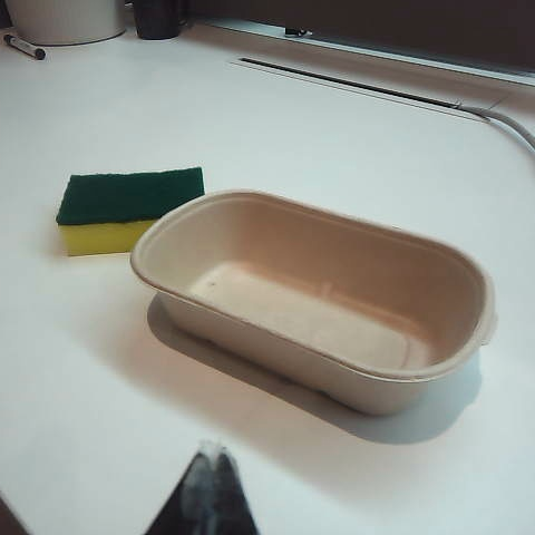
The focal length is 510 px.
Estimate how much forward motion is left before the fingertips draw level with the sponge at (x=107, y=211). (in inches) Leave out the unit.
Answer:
10.2
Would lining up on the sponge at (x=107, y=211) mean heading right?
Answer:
No.
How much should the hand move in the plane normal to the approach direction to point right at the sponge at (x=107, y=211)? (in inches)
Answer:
left: 4.0 and down: 2.8
